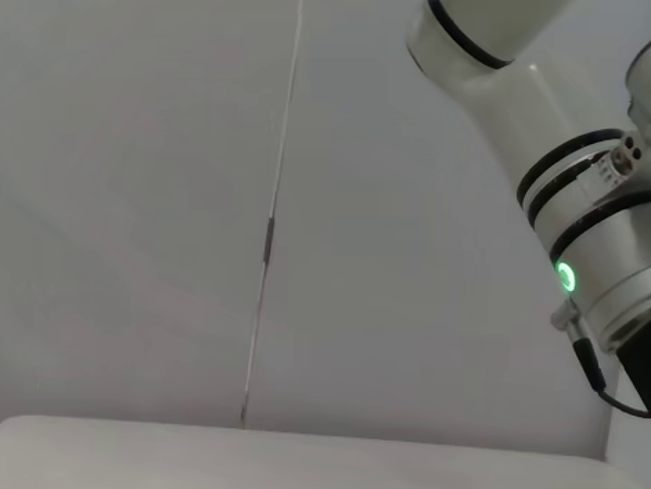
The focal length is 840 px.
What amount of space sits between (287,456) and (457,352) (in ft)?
0.650

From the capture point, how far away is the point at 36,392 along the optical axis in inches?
28.23

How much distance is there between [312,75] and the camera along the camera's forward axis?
72.3 centimetres

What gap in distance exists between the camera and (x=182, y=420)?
0.758 meters

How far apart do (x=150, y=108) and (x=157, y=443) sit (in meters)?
0.277

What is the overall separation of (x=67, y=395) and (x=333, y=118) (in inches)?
13.02

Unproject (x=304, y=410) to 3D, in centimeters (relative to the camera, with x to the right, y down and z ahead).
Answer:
(-2.0, 15.5, 78.0)

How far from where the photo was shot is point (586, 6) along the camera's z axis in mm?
769

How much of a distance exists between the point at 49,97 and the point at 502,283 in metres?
0.433

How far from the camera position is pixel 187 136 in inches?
28.02

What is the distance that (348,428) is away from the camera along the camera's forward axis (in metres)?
0.791

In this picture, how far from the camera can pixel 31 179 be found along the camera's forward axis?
68.7 cm

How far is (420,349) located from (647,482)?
0.238m

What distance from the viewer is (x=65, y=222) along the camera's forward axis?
70.0 cm

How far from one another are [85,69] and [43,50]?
0.110ft

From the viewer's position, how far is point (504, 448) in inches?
32.46

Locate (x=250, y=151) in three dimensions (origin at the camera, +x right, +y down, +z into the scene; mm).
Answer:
(-65, -80, 725)

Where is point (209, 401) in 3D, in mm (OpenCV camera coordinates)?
(-104, 142, 758)
